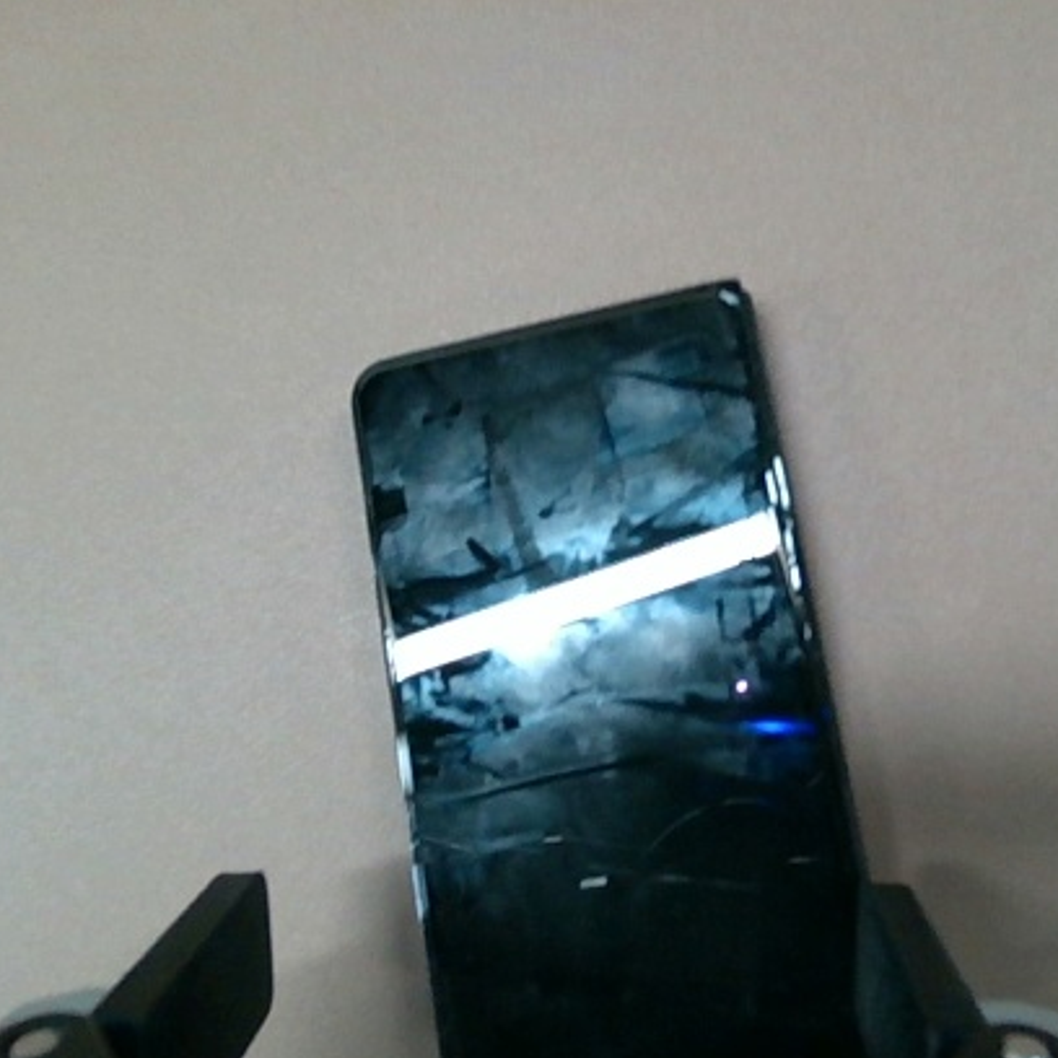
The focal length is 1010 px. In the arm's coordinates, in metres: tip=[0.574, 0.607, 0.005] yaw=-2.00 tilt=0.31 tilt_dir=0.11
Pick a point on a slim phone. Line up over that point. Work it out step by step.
Slim phone: at (641, 862)
Going straight down, the gripper lands at: (573, 905)
Error right in the picture ≈ 0.012 m
Error up in the picture ≈ 0.007 m
Picture right, in the arm's axes = (cos(yaw), sin(yaw)) = (cos(-2.00), sin(-2.00)) = (-0.416, -0.909)
Picture up, in the arm's axes = (-sin(yaw), cos(yaw)) = (0.909, -0.416)
Move = error right * picture right + error up * picture up = 0.012 * (-0.416, -0.909) + 0.007 * (0.909, -0.416) = (0.001, -0.014) m
Target = tip + move = (0.574, 0.607) + (0.001, -0.014) = (0.575, 0.593) m
Length of the move = sqrt(0.001^2 + (-0.014)^2) = 0.014 m
Lined up before the move (within 0.02 m)? 0.014 < 0.02, so yes
